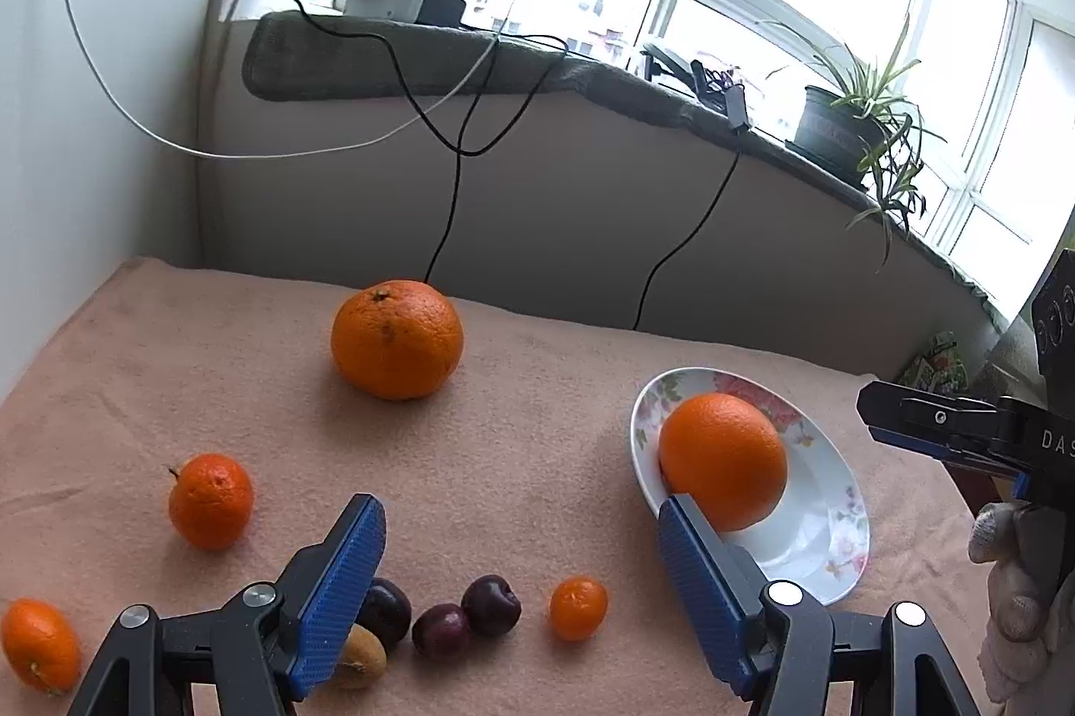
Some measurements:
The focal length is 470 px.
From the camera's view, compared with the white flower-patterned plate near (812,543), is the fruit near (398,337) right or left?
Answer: left
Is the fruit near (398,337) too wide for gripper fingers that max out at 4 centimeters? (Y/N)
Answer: Y
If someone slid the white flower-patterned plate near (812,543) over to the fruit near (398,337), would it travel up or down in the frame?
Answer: up
